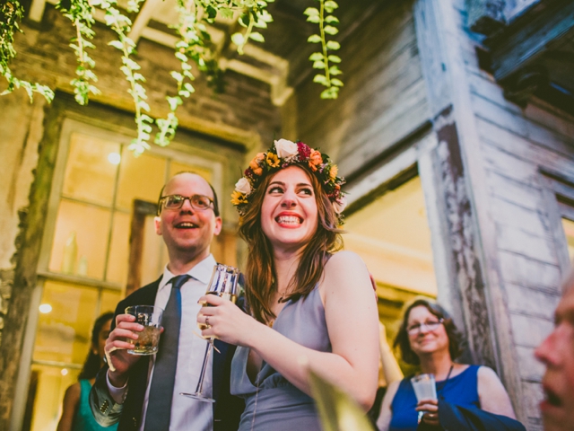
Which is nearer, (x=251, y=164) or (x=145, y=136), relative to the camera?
(x=251, y=164)

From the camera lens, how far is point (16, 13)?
1.99 m

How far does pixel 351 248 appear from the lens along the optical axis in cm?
543

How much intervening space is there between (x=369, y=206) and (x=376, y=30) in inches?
66.7

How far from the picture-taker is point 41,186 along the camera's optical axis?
13.1 feet

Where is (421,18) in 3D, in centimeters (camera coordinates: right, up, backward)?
(111, 163, -392)

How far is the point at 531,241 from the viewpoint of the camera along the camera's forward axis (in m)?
3.25

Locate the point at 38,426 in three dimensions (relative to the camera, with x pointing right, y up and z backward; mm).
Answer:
(-1828, -1544, -3455)

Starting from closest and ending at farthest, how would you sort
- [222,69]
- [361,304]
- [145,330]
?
[361,304] < [145,330] < [222,69]

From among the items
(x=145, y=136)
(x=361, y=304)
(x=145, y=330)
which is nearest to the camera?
(x=361, y=304)

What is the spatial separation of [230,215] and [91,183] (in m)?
1.34

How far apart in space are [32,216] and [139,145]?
5.09ft

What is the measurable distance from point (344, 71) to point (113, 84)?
2.28m

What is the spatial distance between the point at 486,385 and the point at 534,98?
2.49m

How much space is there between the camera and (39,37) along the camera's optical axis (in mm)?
4307

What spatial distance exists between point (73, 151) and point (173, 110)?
5.94 feet

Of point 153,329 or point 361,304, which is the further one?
point 153,329

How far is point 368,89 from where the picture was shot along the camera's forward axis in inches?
174

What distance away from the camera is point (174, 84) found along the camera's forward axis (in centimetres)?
488

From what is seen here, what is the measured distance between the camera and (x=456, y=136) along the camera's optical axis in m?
3.33

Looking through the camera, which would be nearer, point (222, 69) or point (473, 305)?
point (473, 305)

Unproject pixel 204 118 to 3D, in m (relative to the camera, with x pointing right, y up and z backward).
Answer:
(-0.85, 1.00, -4.90)

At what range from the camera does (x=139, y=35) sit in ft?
15.6
